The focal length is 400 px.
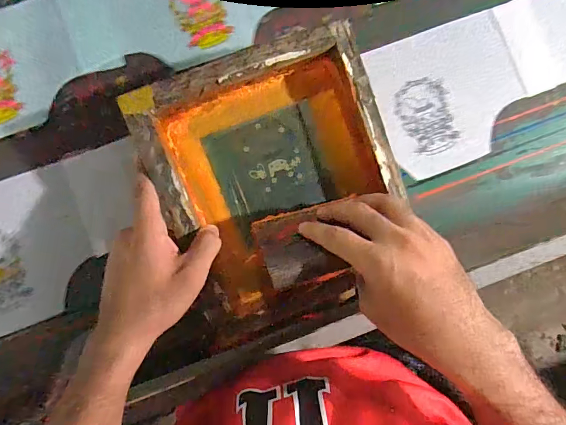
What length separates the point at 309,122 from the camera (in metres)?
0.410

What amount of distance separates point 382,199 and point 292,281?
0.104 metres

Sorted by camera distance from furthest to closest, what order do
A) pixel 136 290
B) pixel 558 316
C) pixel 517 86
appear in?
pixel 558 316
pixel 517 86
pixel 136 290

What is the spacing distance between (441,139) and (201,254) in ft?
0.952

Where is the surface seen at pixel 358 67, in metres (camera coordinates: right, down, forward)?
(0.071, -0.137, 0.373)

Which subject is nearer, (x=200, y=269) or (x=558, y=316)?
(x=200, y=269)

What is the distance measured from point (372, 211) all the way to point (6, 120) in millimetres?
400

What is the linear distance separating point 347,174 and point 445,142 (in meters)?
0.124

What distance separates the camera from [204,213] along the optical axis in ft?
1.304

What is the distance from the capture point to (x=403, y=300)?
0.282m

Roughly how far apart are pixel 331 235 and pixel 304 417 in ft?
0.475

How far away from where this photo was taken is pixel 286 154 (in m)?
0.412

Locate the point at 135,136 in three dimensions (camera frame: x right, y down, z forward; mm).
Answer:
(-133, -69, 356)

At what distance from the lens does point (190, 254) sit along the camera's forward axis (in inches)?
13.64

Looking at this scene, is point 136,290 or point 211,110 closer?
point 136,290

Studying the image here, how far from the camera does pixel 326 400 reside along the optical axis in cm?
33.5

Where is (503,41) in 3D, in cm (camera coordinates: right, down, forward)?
(24.5, -19.1, 44.3)

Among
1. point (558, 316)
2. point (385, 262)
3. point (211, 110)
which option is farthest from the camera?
point (558, 316)

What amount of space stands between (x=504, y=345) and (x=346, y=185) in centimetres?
20.0

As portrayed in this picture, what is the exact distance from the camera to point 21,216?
16.55 inches

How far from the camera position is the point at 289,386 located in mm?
362

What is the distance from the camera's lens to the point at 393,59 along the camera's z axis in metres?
0.448

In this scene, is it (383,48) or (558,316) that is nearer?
(383,48)
